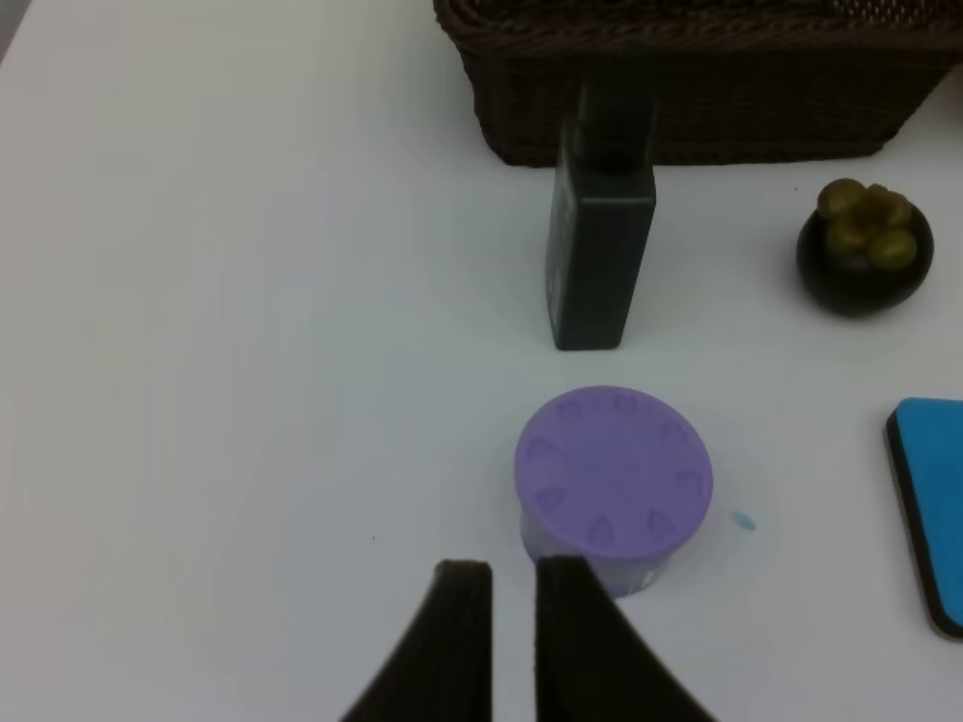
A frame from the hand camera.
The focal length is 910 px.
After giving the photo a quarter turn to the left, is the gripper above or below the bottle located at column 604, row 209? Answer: below
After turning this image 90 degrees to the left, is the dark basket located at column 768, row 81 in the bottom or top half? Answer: top
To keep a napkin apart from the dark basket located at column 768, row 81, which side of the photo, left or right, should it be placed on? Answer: left
